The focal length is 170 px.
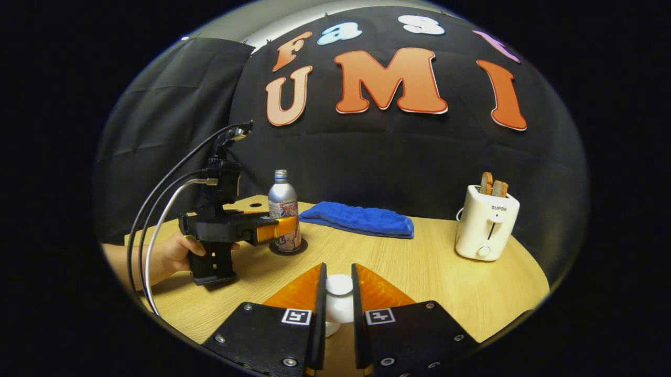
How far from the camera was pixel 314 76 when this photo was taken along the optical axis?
513mm

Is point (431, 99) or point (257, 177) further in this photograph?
point (257, 177)

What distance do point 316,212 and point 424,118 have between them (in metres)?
0.464

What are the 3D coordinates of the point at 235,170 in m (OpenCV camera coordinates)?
(-0.148, -0.037, 0.211)

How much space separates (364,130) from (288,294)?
0.527 meters

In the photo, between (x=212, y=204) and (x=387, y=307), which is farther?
(x=212, y=204)

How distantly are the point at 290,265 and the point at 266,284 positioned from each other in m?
0.075

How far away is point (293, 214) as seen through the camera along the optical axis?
1.004 feet

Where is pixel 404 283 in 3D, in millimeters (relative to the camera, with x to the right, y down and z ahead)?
(120, 180, 237)

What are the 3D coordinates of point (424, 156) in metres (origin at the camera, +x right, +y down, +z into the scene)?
(0.260, -0.122, 0.437)

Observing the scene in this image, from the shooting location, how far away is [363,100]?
18.39 inches

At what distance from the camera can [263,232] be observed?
23.0cm

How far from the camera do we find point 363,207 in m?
0.597

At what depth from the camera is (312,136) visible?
597 mm

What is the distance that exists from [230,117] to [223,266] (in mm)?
976

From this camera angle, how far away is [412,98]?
38.2cm

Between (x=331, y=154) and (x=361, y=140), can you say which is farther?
(x=331, y=154)

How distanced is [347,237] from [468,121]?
50.8cm

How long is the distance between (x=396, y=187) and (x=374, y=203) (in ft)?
0.348

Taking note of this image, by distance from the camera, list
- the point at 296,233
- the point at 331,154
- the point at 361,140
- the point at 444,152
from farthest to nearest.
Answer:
the point at 331,154 → the point at 361,140 → the point at 444,152 → the point at 296,233

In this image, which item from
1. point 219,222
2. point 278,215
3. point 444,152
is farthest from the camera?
point 444,152

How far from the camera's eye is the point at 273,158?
0.721m

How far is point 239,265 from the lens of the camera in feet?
0.911
